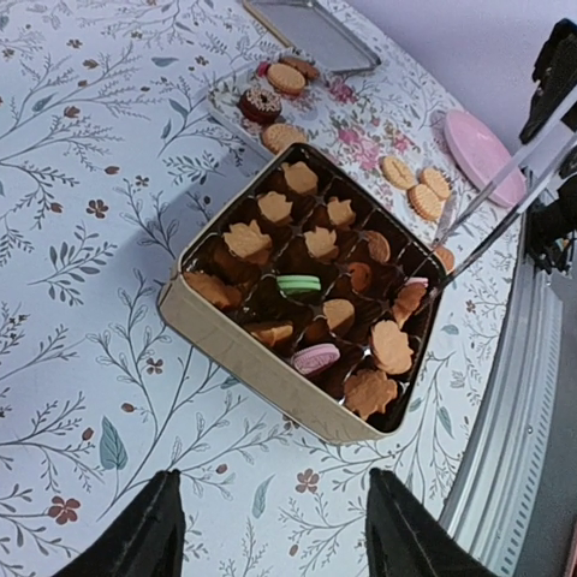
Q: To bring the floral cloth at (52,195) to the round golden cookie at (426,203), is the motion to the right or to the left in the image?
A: Right
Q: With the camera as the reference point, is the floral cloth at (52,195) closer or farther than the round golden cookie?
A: Closer
